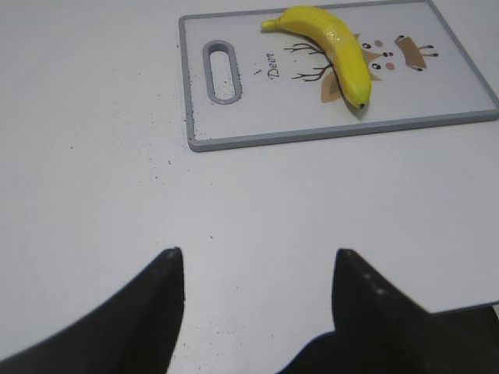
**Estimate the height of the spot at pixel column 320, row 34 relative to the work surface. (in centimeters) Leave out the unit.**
2.9

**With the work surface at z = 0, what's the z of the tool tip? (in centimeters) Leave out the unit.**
21.5

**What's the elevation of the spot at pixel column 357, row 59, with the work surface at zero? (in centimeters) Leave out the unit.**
3.6

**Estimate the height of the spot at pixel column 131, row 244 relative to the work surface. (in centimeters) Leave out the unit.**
0.0

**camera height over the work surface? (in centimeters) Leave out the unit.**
33.4

